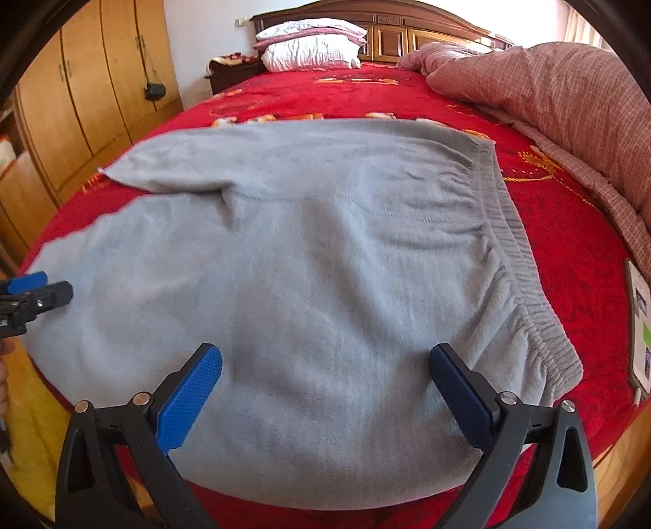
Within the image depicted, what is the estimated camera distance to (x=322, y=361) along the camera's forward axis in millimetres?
109

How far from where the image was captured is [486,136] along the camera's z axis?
0.994 ft

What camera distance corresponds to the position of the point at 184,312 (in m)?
0.126

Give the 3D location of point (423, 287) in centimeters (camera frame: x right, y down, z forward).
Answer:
(5.3, 0.8, 12.9)

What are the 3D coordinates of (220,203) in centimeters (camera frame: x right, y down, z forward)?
(-8.5, -5.6, 18.5)

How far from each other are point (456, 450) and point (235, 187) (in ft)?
0.713

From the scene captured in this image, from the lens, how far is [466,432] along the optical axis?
0.063m

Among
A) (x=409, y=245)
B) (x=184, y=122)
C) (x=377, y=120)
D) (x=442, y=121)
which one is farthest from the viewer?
(x=184, y=122)

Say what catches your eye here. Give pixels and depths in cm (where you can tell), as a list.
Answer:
- waistband (512, 240): 13.9 cm
- headboard (411, 29)

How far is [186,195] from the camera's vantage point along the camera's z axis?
0.193 m

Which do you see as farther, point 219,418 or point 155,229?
point 155,229

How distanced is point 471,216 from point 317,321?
5.43 inches

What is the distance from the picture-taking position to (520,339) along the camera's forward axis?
101 millimetres

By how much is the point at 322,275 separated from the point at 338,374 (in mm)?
53

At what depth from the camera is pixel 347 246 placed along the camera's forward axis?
5.54 inches

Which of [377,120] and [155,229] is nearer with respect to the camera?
[155,229]

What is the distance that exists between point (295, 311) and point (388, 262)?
2.35 inches

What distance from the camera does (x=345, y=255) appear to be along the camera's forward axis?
138 mm
